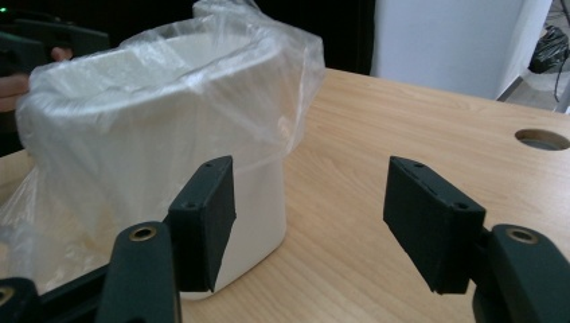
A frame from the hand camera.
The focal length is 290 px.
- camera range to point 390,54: 176.2 centimeters
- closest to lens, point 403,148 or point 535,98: point 403,148
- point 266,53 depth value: 15.3 centimeters
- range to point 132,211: 14.1 centimeters
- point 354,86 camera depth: 52.1 centimeters
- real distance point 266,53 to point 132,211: 10.4 centimeters
